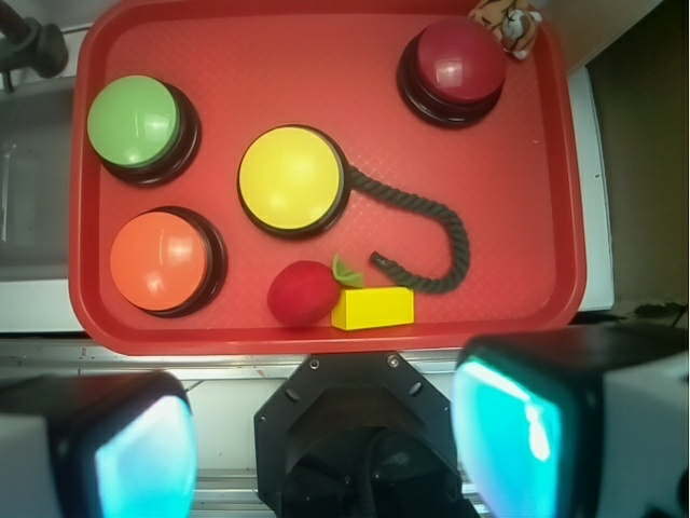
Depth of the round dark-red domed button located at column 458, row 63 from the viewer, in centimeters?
Roughly 26.0 centimeters.
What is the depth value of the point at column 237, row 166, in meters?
Roughly 0.285 meters.
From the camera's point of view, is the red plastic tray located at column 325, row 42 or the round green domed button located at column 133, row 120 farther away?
The red plastic tray.
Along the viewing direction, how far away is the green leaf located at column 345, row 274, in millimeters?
Roughly 255 millimeters.
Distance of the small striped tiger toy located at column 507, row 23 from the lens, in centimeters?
Roughly 27.4 centimeters.
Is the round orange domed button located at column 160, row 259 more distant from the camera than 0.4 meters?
No.
